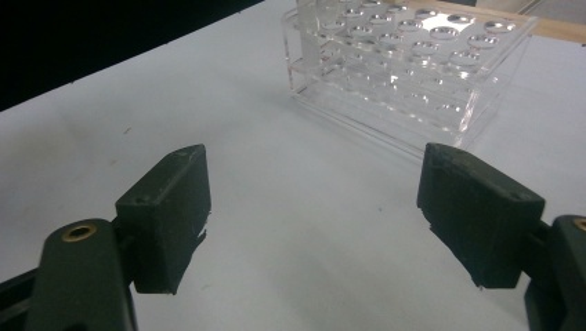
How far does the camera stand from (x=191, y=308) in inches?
6.28

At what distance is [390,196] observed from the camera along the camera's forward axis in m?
0.195

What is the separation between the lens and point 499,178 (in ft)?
0.253

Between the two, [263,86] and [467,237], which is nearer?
[467,237]

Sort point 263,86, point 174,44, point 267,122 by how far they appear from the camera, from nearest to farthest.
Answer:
1. point 267,122
2. point 263,86
3. point 174,44

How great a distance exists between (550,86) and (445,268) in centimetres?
20.7

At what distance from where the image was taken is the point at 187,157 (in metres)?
0.091

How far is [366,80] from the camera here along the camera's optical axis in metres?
0.215

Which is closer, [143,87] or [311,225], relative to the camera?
[311,225]

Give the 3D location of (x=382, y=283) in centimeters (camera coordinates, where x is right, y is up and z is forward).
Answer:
(4.7, -6.2, 15.7)

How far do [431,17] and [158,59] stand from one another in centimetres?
31.3

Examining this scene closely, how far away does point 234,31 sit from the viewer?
0.412 metres

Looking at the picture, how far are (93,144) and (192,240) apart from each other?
24.0 centimetres

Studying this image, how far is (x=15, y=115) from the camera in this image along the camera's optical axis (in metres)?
0.318

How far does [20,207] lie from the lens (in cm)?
22.5

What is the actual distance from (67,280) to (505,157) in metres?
0.243

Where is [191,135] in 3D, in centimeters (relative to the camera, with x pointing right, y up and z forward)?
(-8.8, 2.6, 26.2)

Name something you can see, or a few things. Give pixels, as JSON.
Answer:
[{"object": "clear rack", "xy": [408, 62]}]
